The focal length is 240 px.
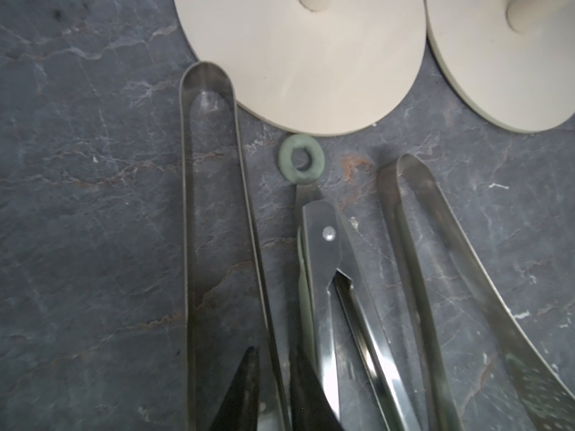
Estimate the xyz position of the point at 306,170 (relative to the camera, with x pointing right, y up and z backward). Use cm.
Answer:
(0.9, 2.1, -12.4)

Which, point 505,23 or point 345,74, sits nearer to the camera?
point 345,74

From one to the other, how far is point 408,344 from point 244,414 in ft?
0.343

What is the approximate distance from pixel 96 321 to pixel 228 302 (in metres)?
0.053

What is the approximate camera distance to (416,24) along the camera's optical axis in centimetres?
14.7

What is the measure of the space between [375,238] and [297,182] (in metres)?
0.051

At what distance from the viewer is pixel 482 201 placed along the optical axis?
0.503 feet

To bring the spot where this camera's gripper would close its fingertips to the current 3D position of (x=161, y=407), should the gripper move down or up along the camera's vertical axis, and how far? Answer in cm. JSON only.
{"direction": "down", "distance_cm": 2.4}

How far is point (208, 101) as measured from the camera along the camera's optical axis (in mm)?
113

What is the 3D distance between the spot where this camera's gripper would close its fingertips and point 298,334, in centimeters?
2.3

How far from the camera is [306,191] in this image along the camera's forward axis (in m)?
0.120

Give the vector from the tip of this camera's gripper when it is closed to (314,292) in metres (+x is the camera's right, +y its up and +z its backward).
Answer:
(0.016, 0.022, -0.005)

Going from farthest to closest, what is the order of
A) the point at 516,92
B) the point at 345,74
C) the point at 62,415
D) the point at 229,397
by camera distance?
the point at 516,92
the point at 345,74
the point at 62,415
the point at 229,397

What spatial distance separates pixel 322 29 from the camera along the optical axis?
0.129 m

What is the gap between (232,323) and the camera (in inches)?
4.23

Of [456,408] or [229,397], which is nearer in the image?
[229,397]

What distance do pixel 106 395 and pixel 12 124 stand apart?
0.111m

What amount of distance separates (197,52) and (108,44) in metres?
0.039

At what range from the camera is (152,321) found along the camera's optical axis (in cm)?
9.9

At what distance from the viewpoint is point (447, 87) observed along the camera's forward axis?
154 mm

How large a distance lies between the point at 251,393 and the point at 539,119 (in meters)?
0.228

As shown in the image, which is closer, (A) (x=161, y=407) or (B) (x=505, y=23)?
(A) (x=161, y=407)

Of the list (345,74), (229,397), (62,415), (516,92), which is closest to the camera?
(229,397)

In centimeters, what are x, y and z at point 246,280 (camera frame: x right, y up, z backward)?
(-1.9, -2.8, -11.1)

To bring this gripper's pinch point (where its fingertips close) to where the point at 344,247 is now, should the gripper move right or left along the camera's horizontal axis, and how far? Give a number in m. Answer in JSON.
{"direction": "right", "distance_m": 0.030}

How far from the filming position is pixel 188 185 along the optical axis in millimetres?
108

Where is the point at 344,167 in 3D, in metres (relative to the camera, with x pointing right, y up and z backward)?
(0.030, 0.024, -0.130)
